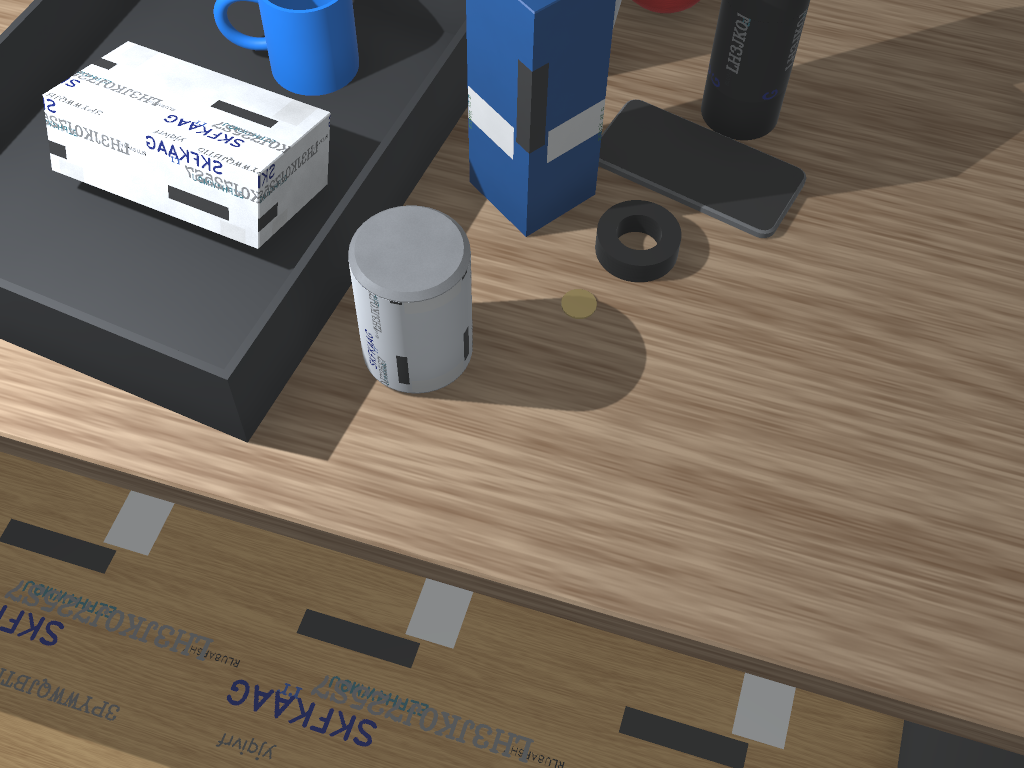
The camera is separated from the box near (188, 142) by 83.8 centimetres.
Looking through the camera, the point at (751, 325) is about 87.1 centimetres away.
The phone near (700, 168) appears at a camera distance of 93.7 centimetres.
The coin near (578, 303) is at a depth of 87.6 centimetres.
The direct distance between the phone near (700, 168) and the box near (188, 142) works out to 36.7 centimetres.
